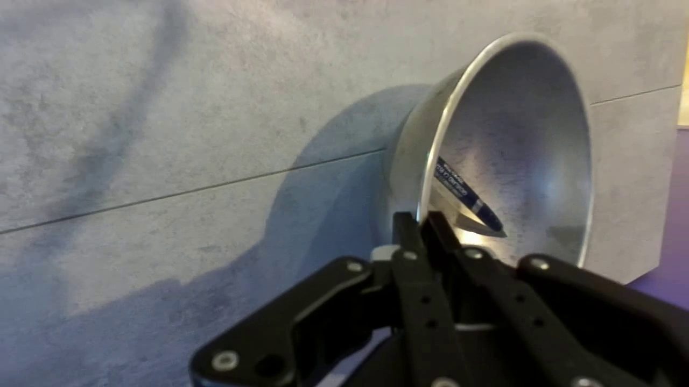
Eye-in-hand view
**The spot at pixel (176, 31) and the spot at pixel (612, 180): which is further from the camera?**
the spot at pixel (612, 180)

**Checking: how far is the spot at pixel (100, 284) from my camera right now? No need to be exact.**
0.20 m

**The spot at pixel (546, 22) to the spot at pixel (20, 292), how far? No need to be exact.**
0.38 m

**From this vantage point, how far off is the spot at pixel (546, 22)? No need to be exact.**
0.31 m

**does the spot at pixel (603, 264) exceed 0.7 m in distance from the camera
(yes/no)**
no

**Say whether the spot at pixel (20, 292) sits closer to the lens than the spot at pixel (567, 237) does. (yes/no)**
yes

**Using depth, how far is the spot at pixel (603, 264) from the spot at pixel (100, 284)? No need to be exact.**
0.45 m

